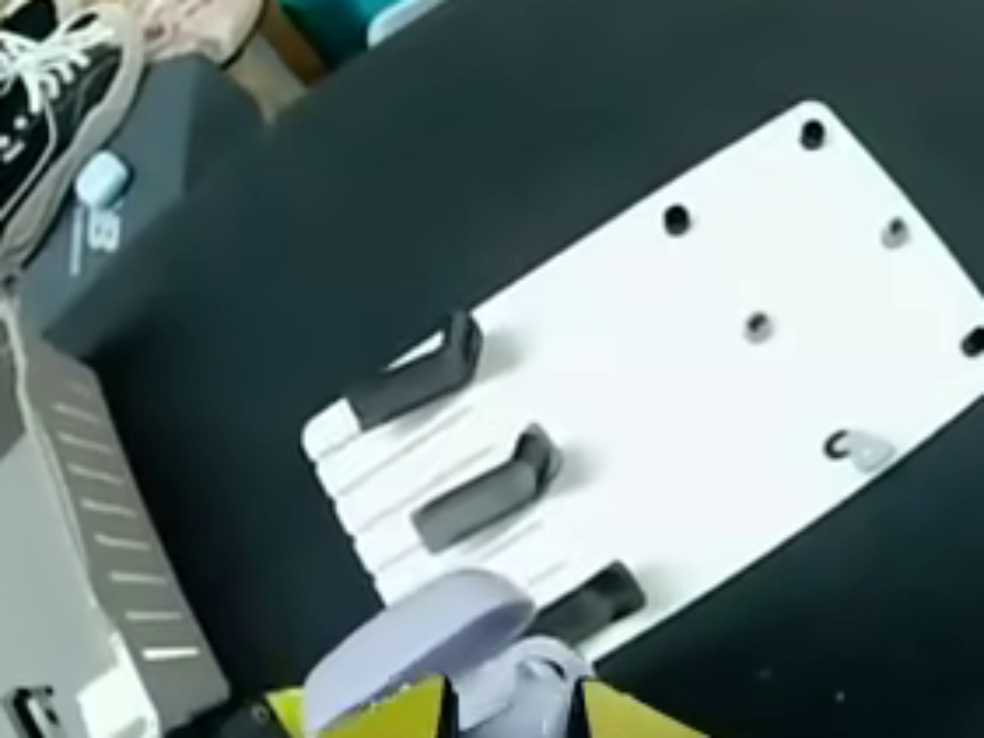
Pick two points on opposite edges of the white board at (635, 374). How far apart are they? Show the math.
Real span ≈ 15.8 cm
Opposite edges: (558, 257), (756, 558)
Span in pixels = √((756 − 558)² + (558 − 257)²) = 360 px
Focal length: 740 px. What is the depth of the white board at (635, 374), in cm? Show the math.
Distance from the camera = focal length × real span / span in pixels = 740 × 15.8 / 360 = 32.5 cm
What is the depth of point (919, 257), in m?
0.292
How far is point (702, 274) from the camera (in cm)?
31.4
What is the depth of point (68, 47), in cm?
53.9
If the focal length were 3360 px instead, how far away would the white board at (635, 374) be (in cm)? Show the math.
Distance from the camera = focal length × real span / span in pixels = 3360 × 15.8 / 360 = 147.5 cm
